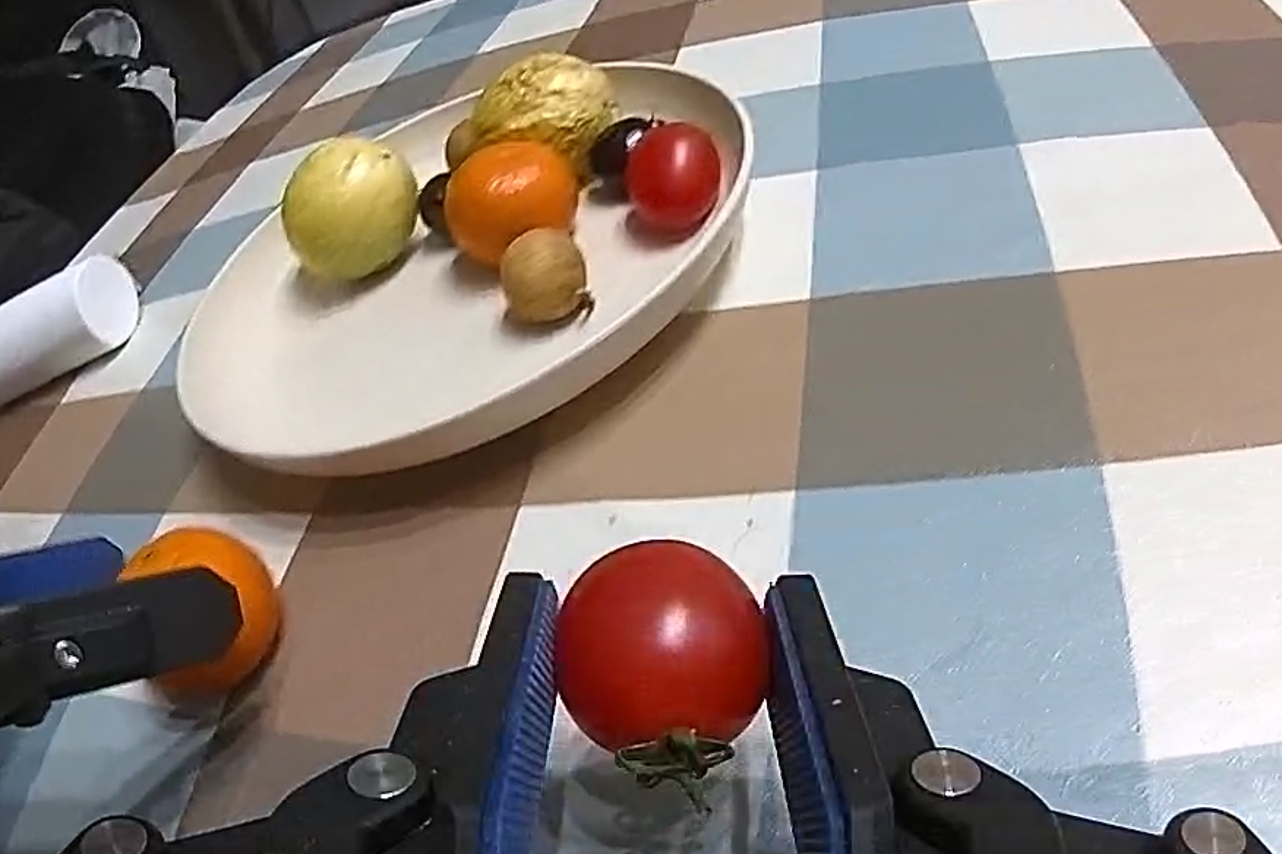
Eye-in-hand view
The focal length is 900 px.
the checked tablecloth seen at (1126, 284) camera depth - 20.2 centimetres
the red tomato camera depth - 11.1 centimetres
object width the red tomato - 3.1 centimetres
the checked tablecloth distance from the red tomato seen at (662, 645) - 15.9 centimetres
